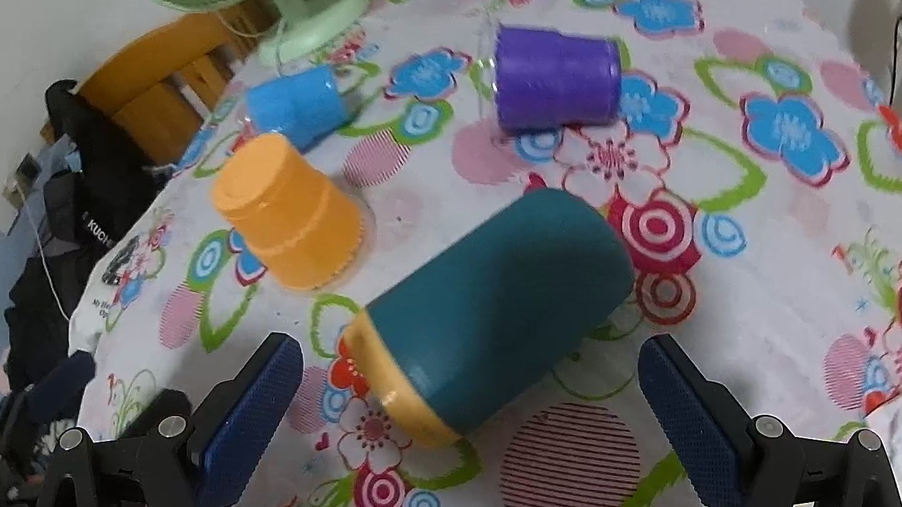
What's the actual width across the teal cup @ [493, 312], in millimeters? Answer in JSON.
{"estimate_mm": 61}
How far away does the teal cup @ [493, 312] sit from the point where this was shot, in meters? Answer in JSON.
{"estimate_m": 0.140}
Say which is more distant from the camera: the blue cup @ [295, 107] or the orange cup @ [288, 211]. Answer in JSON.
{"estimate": "blue cup"}
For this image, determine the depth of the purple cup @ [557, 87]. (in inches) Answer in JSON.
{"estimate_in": 8.5}
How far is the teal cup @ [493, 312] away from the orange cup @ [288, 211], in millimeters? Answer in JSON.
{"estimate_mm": 119}
